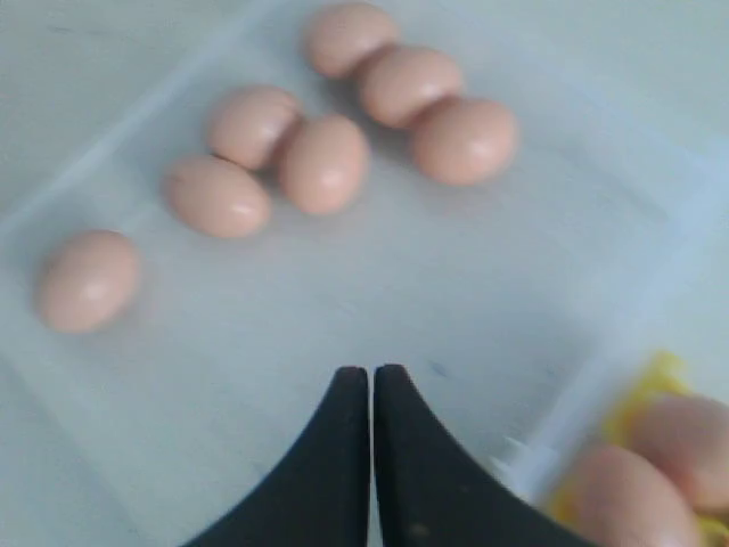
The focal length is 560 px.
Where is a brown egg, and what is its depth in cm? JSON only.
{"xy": [89, 279], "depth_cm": 26.6}
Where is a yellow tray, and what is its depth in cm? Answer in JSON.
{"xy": [658, 381], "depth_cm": 26.8}
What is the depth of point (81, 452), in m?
0.28
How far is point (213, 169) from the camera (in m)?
0.29
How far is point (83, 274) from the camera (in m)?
0.27
